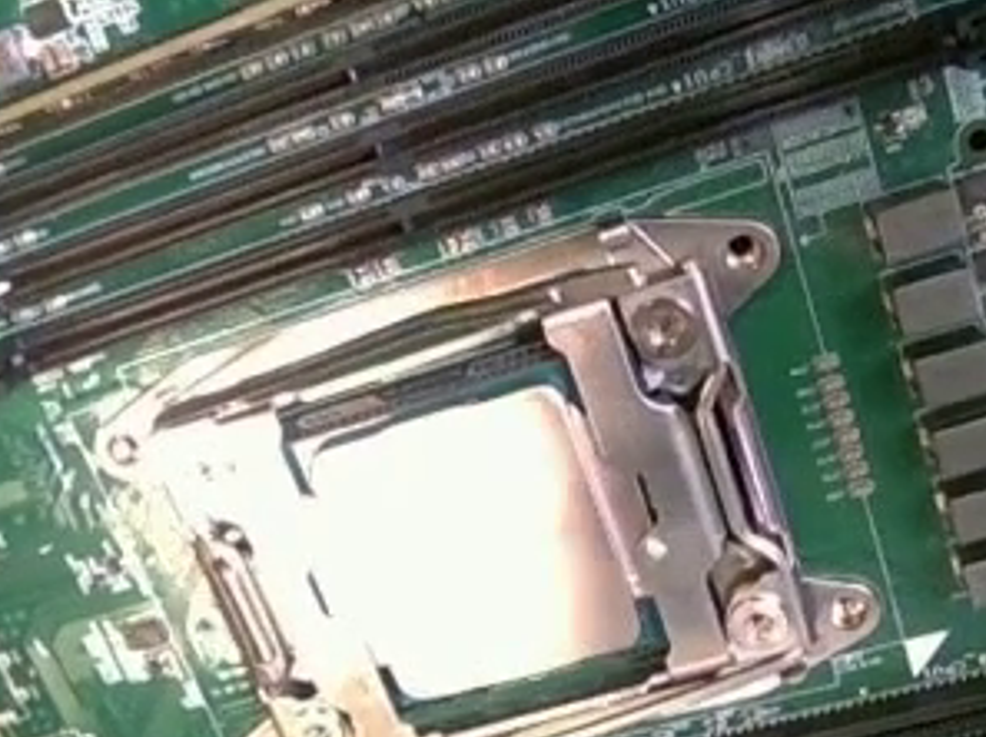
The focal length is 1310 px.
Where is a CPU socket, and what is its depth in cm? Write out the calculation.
Location: (476, 502)
Endpoints: (212, 595), (758, 439)
Size in pixels = sqrt((758 - 212)^2 + (595 - 439)^2) = 568 px
Physical size ≈ 8.3 cm
Depth = focal length * physical size / size in pixels = 1310 * 8.3 / 568 = 19.1 cm
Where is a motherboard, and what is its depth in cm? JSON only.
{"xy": [373, 227], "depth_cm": 17.6}
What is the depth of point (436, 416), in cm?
18.1
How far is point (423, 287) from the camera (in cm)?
18.0
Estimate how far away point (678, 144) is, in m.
0.167
